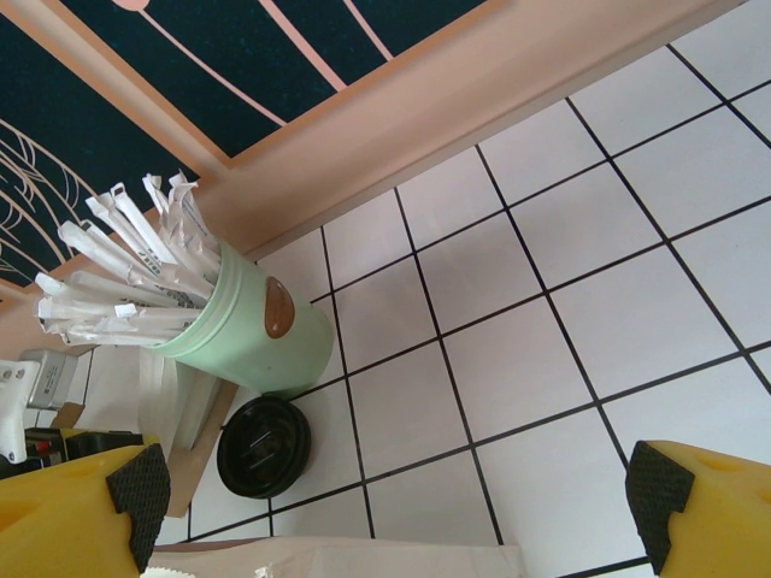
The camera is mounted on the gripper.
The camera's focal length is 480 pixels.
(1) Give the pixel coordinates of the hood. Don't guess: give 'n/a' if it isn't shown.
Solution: n/a
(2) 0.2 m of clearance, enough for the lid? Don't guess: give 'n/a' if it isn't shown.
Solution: yes
